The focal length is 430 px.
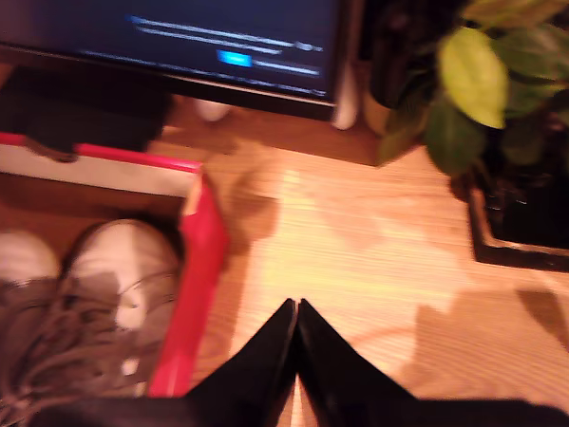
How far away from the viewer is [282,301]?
34.5cm

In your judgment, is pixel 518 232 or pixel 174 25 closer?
pixel 174 25

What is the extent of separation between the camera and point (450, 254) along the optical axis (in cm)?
35.8

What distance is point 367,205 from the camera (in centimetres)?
38.6

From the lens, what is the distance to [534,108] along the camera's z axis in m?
0.219

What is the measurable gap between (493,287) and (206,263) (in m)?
0.225

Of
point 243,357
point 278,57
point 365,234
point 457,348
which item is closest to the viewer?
point 243,357

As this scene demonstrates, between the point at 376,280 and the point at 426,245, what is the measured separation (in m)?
0.055

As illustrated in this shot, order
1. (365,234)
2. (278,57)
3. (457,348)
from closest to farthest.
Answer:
(278,57)
(457,348)
(365,234)

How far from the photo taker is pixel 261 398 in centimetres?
7.7

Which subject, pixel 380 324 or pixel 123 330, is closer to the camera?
pixel 123 330

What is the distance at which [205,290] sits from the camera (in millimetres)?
321

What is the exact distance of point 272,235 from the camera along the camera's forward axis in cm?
37.5

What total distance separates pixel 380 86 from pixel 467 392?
9.89 inches

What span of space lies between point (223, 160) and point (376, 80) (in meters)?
0.159

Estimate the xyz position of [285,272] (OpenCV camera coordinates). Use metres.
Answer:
(0.001, 0.049, 0.356)

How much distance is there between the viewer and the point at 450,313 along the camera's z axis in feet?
1.095

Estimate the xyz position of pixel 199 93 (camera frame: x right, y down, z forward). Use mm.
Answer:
(-59, -84, 303)

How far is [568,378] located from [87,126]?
46.6cm

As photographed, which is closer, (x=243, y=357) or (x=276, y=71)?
(x=243, y=357)

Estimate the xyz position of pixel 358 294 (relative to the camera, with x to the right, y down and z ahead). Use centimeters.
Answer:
(5.9, 6.5, 34.5)

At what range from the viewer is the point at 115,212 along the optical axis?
0.344 metres

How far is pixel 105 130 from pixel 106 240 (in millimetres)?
164
